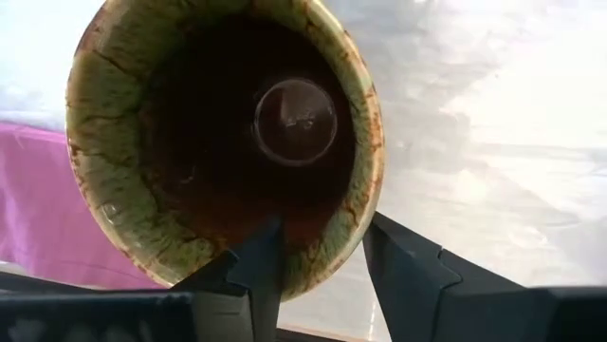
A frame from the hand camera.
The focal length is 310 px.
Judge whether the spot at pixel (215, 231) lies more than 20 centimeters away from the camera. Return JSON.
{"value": false}

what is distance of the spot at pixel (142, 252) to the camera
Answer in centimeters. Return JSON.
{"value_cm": 9.4}

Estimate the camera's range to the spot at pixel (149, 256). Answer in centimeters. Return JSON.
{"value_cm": 9.4}

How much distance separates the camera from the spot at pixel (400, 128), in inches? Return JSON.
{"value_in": 7.2}

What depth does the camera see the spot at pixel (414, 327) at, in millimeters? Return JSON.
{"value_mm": 72}

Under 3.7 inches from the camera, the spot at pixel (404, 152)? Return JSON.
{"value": false}

